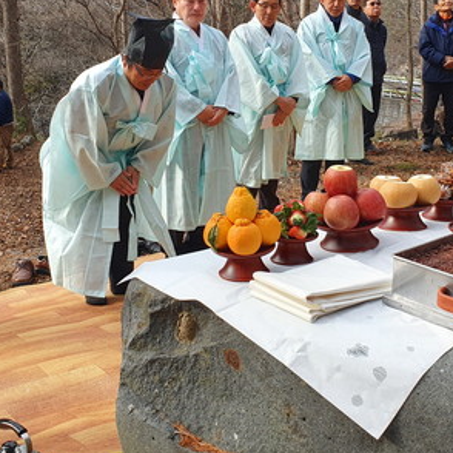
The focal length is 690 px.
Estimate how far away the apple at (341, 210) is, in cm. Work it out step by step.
Edges: (322, 213), (359, 213)
Physical size ≈ 12.2 cm
Apparent size = 359 - 322 = 37 px
Depth = focal length × physical size / apparent size = 690 × 12.2 / 37 = 227.5 cm
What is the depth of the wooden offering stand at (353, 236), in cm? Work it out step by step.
Edges: (320, 244), (379, 240)
Physical size ≈ 19.8 cm
Apparent size = √((379 - 320)² + (244 - 240)²) = 59 px
Depth = focal length × physical size / apparent size = 690 × 19.8 / 59 = 231.6 cm
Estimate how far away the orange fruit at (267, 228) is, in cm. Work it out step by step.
Edges: (260, 210), (272, 245)
Physical size ≈ 11.5 cm
Apparent size = √((272 - 260)² + (245 - 210)²) = 37 px
Depth = focal length × physical size / apparent size = 690 × 11.5 / 37 = 214.5 cm
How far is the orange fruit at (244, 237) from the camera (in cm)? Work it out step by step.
Edges: (240, 219), (240, 255)
Physical size ≈ 10.9 cm
Apparent size = 255 - 219 = 36 px
Depth = focal length × physical size / apparent size = 690 × 10.9 / 36 = 208.9 cm
